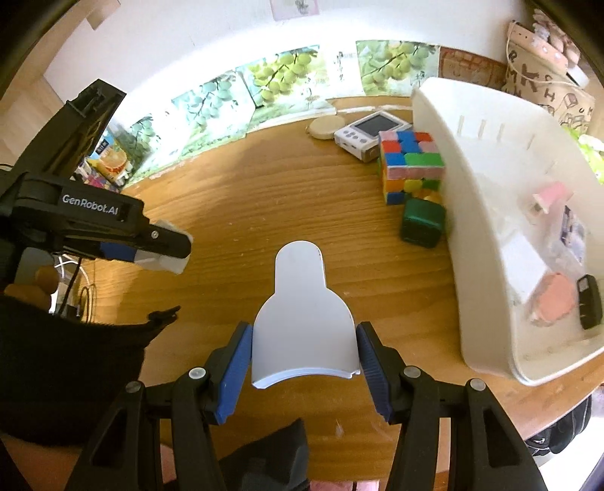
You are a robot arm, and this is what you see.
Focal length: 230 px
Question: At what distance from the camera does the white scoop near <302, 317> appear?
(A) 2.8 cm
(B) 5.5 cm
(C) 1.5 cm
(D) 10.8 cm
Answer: D

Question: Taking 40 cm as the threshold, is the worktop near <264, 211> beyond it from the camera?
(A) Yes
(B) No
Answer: B

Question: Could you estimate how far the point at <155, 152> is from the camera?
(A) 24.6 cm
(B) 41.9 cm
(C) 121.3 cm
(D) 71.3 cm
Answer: B

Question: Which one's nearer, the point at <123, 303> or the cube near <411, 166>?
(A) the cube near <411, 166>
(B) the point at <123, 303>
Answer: A

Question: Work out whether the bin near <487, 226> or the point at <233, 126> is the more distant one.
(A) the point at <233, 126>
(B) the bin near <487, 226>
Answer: A

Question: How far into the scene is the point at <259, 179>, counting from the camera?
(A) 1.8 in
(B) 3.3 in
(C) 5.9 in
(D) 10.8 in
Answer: D

